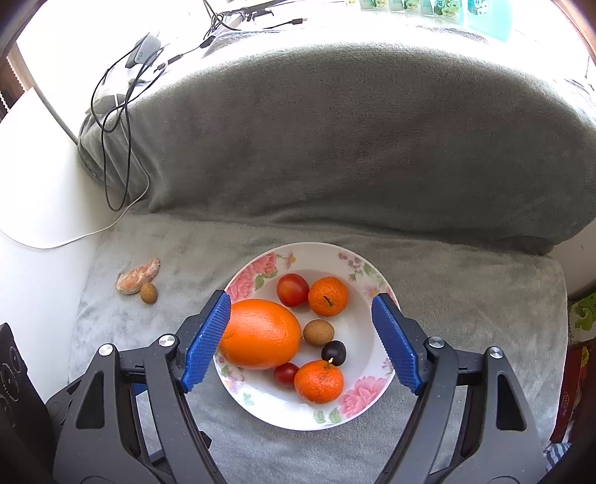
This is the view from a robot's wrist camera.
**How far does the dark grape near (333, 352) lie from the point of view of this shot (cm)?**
17.9 cm.

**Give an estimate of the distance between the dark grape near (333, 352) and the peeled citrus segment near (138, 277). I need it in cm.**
Estimated: 28.7 cm.

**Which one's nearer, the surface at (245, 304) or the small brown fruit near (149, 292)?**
The nearer one is the surface at (245, 304).

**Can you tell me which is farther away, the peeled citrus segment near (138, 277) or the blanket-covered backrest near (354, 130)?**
The peeled citrus segment sits farther back.

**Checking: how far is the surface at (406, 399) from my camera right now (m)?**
Depth: 0.156 m.

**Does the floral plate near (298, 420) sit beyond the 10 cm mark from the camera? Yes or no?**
yes

